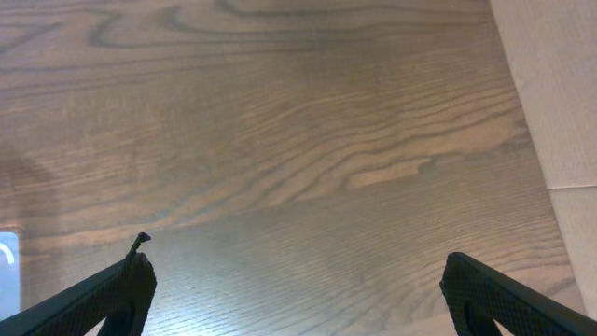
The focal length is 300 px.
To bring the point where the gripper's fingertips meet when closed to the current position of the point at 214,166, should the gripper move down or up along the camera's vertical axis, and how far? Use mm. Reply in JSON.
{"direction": "up", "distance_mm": 35}

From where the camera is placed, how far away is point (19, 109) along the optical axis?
37.0 cm

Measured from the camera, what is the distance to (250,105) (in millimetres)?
393

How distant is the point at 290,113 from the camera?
1.300 ft

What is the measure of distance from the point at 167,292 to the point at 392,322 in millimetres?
276

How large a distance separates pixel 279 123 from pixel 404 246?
8.88 inches

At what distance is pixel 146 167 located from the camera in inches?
14.71

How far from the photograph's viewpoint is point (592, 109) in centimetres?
34.2

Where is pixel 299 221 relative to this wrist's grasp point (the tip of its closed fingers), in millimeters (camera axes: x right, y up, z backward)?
(5, -34, -285)

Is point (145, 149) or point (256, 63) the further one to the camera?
point (256, 63)

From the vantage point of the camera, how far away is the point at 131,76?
0.386m

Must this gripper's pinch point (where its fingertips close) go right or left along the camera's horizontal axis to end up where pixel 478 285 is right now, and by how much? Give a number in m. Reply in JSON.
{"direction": "right", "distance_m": 0.047}

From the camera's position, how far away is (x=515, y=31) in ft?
1.353

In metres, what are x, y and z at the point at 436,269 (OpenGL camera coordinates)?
(0.180, -0.132, -0.386)

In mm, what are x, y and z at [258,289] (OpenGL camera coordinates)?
(-45, -149, -366)

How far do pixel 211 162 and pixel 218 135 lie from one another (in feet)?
0.117

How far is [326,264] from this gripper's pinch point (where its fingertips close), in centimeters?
29.7

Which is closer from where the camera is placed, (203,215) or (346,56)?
(203,215)

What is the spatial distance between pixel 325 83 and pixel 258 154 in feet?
0.427

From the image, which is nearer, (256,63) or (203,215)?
(203,215)

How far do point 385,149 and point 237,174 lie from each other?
0.643 ft

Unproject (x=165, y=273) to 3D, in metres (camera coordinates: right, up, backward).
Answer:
(-0.156, -0.127, -0.360)

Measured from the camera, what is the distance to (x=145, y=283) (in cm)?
9.1

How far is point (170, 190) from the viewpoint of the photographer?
14.66 inches

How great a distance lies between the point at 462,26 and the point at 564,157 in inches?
8.74
